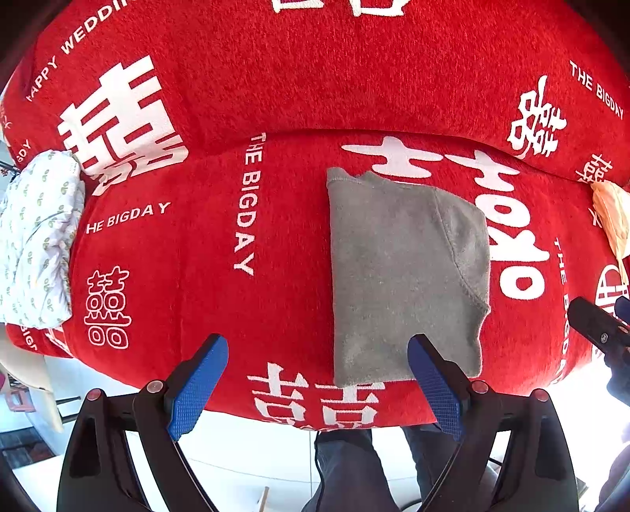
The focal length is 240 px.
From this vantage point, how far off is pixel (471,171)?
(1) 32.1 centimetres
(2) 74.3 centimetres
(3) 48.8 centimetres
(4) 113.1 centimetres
(1)
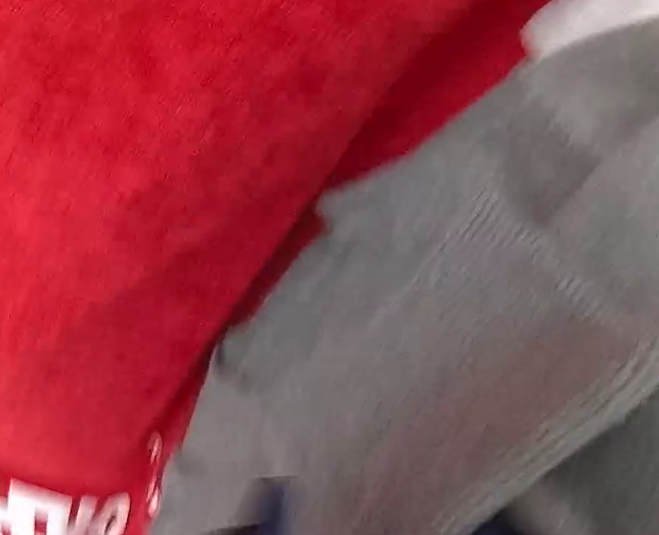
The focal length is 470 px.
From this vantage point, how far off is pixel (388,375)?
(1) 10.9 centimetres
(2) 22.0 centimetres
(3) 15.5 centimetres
(3)
